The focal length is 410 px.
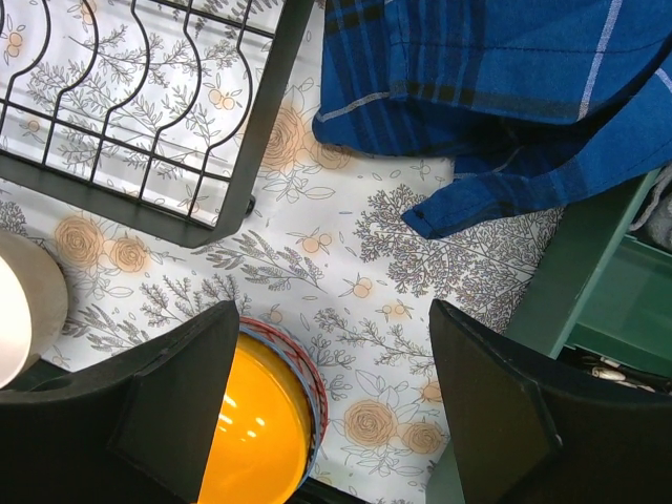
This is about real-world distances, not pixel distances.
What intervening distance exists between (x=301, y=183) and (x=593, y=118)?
17.4 cm

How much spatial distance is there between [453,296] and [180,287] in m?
0.198

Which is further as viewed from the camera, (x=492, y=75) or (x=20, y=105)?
(x=20, y=105)

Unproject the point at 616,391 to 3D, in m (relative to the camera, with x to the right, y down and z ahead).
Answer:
(0.047, 0.022, 0.068)

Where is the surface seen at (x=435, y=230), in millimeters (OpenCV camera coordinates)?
(49, -13, 205)

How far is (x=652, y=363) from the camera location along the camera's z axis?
0.259 meters

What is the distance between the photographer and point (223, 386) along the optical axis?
0.131m

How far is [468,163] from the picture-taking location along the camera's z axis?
250mm

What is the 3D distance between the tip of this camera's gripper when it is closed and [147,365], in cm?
7.4

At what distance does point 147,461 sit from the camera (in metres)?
0.080

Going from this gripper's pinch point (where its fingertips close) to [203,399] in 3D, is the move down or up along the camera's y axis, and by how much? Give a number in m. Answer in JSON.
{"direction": "down", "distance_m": 0.020}

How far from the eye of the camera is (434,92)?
188mm

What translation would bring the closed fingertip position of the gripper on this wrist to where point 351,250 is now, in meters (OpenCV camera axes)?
(0.012, -0.023, 0.137)

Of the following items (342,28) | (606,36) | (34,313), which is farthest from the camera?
(34,313)

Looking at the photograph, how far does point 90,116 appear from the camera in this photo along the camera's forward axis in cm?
29.0

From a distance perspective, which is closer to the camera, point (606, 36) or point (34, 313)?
point (606, 36)

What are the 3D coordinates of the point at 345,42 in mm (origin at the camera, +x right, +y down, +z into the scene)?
(5, -105, 201)

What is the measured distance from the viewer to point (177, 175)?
291 millimetres

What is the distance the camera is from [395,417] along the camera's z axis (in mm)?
306

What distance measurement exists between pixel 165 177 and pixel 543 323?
261 mm

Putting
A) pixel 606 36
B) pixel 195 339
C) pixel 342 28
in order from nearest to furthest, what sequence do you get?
pixel 195 339, pixel 606 36, pixel 342 28

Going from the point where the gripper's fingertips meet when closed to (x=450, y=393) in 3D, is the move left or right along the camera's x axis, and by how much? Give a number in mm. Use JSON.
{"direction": "right", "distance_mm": 36}

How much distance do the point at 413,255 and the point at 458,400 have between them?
0.564 ft

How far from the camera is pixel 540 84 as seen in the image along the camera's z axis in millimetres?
155

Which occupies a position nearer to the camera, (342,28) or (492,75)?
(492,75)

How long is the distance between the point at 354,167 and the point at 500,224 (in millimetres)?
103

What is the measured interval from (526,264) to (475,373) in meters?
0.197
